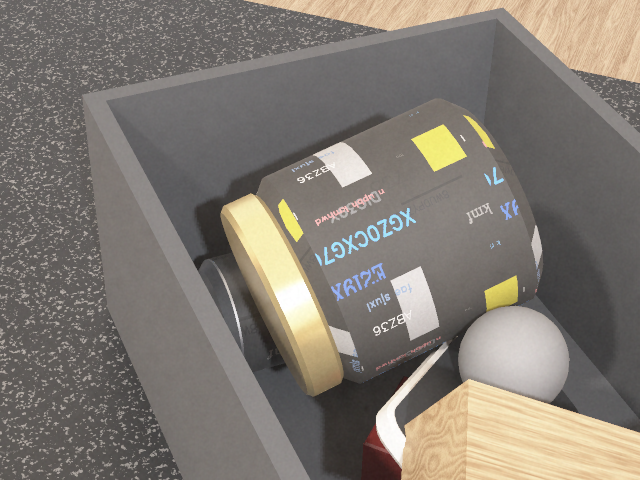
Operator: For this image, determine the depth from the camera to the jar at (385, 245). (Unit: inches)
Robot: Around 17.1 inches
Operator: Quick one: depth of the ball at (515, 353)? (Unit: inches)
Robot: Around 17.1 inches
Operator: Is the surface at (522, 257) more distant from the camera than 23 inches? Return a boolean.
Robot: False
